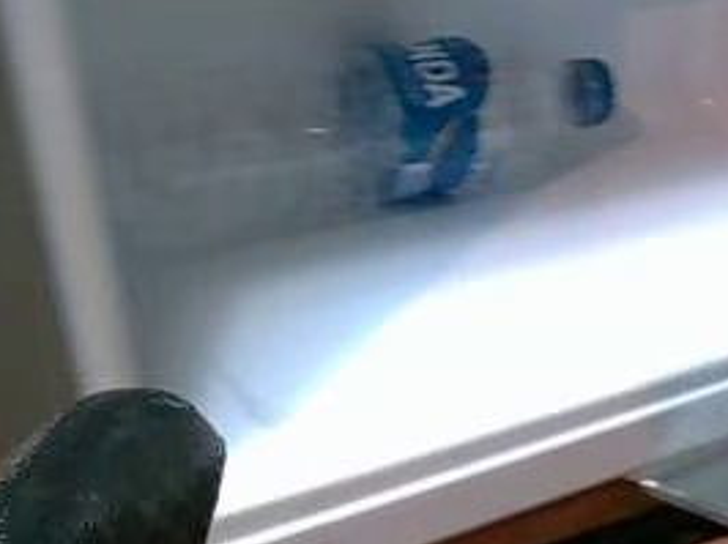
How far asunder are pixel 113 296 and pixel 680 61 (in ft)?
1.214

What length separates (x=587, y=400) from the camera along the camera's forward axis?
34.5cm

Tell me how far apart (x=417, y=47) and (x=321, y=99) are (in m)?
0.046

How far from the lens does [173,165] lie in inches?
17.40

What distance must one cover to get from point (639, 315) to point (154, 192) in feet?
0.621

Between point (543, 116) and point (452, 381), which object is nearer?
point (452, 381)

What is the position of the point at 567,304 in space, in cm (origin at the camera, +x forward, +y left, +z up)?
(39.9, -7.5, -1.2)

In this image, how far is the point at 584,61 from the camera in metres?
0.515

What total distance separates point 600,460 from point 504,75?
21.1 cm

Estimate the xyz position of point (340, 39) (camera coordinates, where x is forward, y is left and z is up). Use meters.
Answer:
(0.460, 0.008, 0.093)

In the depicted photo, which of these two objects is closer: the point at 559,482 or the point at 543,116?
the point at 559,482

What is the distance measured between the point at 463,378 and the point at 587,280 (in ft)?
0.278

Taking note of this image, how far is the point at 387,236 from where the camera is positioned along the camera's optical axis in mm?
451

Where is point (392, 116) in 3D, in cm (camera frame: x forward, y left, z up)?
(46.1, -1.3, 6.3)

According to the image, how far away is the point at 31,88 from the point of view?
0.241m

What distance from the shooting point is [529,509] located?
1.145 ft

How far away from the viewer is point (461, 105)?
18.43 inches

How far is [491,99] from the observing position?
19.37 inches

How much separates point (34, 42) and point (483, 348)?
0.616 ft

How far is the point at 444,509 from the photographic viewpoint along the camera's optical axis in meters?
0.327
